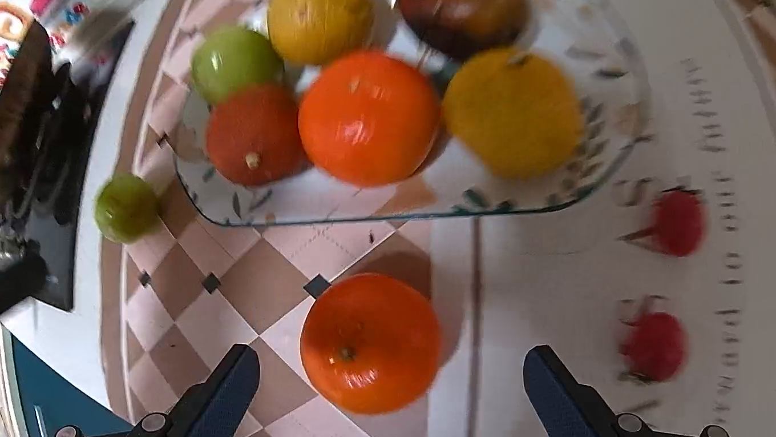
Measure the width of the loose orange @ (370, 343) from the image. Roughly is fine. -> 6 cm
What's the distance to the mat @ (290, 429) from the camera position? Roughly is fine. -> 19 cm
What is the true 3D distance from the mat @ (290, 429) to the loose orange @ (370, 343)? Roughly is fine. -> 11 cm
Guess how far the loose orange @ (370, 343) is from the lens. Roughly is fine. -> 13 cm
